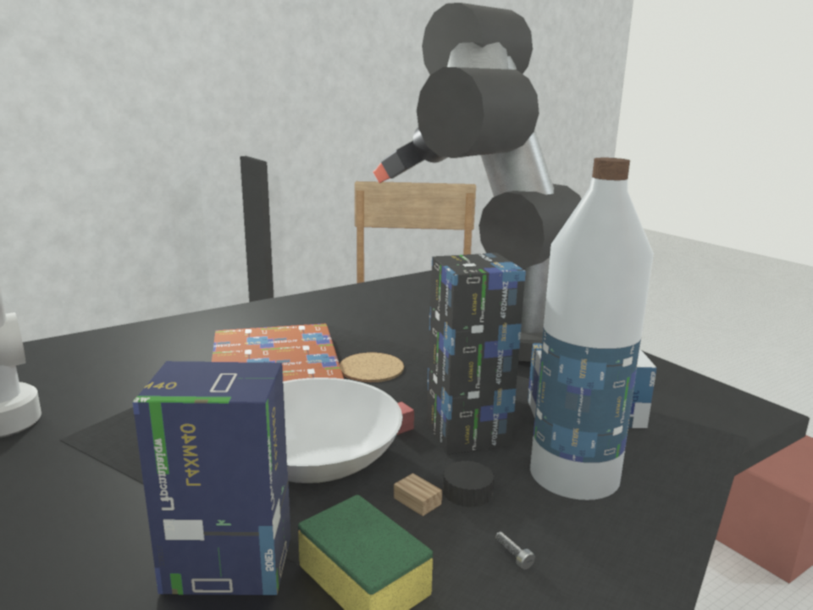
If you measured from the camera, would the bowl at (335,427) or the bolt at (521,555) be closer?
the bolt
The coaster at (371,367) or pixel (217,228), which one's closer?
the coaster at (371,367)
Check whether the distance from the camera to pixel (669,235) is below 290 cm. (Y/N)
N
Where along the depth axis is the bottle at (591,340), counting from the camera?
56.5 cm
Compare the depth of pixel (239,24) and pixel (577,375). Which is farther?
pixel (239,24)
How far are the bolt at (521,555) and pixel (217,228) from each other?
276.9 cm
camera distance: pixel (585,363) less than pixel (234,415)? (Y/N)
N
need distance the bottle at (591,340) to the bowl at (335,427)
30.4 cm
